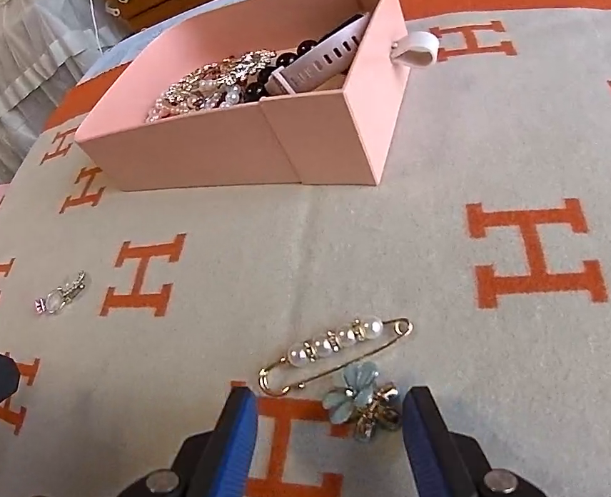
- Compute the depth of the spot at pixel (438, 153) in camera coordinates. Tell me briefly.
- Roughly 7.0 inches.
- Compute the depth of the spot at pixel (300, 167) in camera coordinates. Tell me briefly.
- Roughly 7.4 inches.
- Compute the depth of the spot at pixel (375, 381) in camera coordinates. Tell me briefly.
- Roughly 5.1 inches.
- Compute the depth of the spot at pixel (197, 420) in camera coordinates. Tell me briefly.
- Roughly 5.8 inches.
- Compute the depth of the spot at pixel (405, 388) in camera coordinates. Tell me briefly.
- Roughly 5.1 inches.
